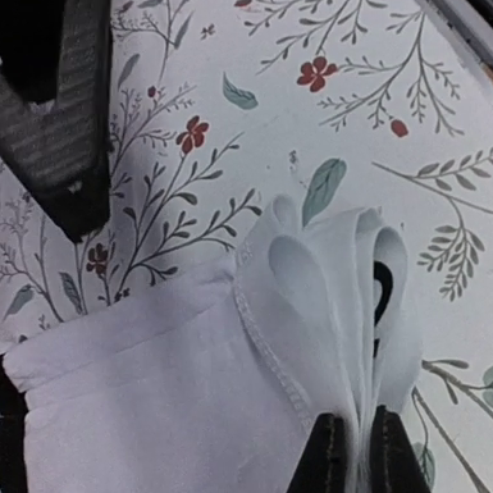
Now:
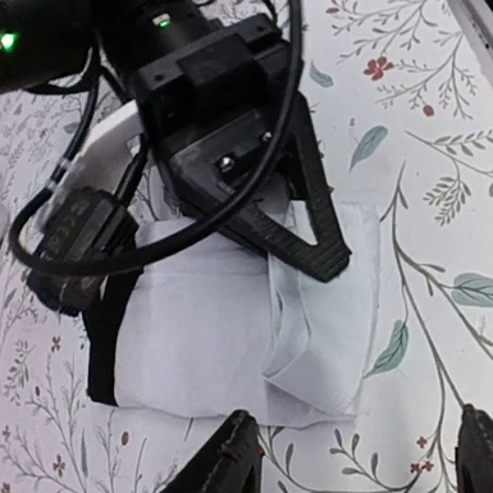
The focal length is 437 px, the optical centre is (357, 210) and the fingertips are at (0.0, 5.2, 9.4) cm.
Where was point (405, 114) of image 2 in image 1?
[367, 137]
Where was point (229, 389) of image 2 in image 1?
out of view
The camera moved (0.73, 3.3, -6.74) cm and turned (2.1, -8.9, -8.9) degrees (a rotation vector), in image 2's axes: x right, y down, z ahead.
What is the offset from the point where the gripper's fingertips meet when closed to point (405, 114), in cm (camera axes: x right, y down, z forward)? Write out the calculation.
In image 1: (367, 137)
Lens distortion: small
Without the rotation = (367, 137) rotated by (-2.1, 8.9, 8.9) degrees = (445, 160)
Parallax in y = 160 − 114 = 46 px
Pixels from centre = 160 − 210 = -50 px
Depth = (focal length × move down − pixels from centre × move ahead) / parallax = (437 × 3.3 − (-50) × (-6.74)) / 46 = (1442.1 − 337) / 46 = 1105.1 / 46 = 24.0 cm
Right of the camera = (x − centre x) × depth / focal length = (405 − 357) × 24.0 / 437 = 2.6 cm
Down from the camera = (y − centre y) × depth / focal length = (114 − 210) × 24.0 / 437 = -5.3 cm
From the fingertips = (right, down, depth) − fingertips = (2.6, -5.3, 24.0) − (0.0, 5.2, 9.4) = (2.6, -10.5, 14.6) cm
If I closed now, would that point be between the fingertips? no
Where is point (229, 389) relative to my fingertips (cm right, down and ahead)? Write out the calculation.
In image 1: out of view, so can't triangulate
Depth by eye ≈ 17.9 cm
Right of the camera ≈ -5.7 cm
Down from the camera ≈ 8.0 cm
From the fingertips = (right, down, depth) − fingertips = (-5.7, 8.0, 17.9) − (0.0, 5.2, 9.4) = (-5.7, 2.8, 8.5) cm
If I closed now, would that point be between the fingertips? no
